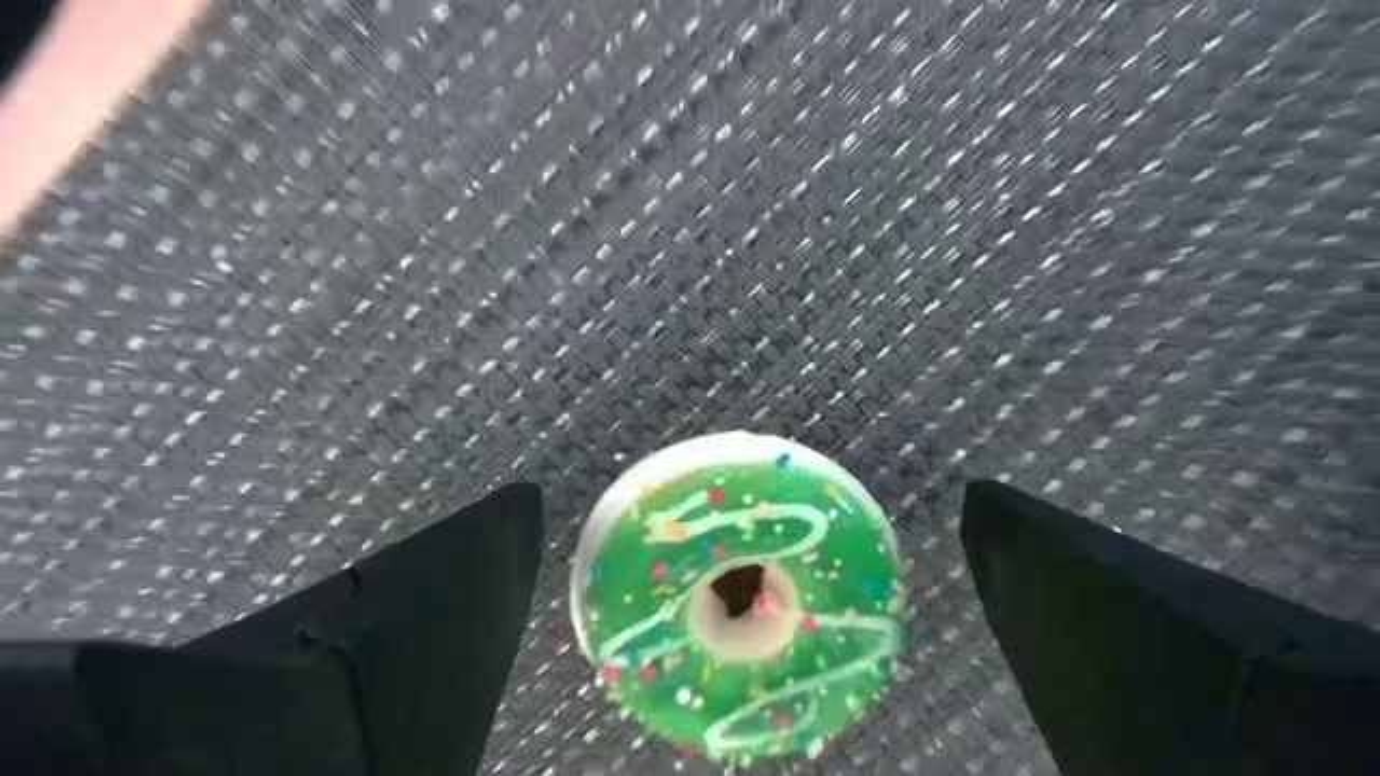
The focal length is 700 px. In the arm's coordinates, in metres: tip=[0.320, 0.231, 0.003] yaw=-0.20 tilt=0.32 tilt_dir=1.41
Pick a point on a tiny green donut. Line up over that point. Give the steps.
Tiny green donut: at (736, 570)
Spot straight below the gripper: (760, 517)
Gap right in the picture ≈ -0.004 m
Gap up in the picture ≈ -0.005 m
Picture right, in the arm's axes = (cos(yaw), sin(yaw)) = (cos(-0.20), sin(-0.20)) = (0.980, -0.199)
Picture up, in the arm's axes = (-sin(yaw), cos(yaw)) = (0.199, 0.980)
Move = gap right × picture right + gap up × picture up = -0.004 × (0.980, -0.199) + (-0.005) × (0.199, 0.980) = (-0.005, -0.004) m
Goal = tip + move = (0.320, 0.231) + (-0.005, -0.004) = (0.315, 0.227) m
Length of the move = √((-0.005)² + (-0.004)²) = 0.006 m
Lined up to begin with (within 0.02 m)? 0.006 < 0.02, so yes
